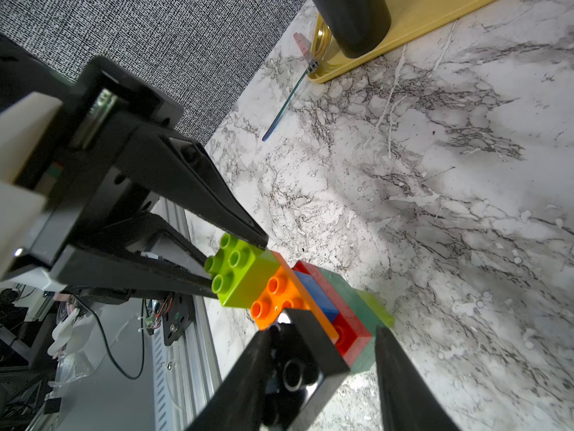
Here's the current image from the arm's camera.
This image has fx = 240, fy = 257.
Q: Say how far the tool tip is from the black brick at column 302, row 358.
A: 1.3 centimeters, roughly.
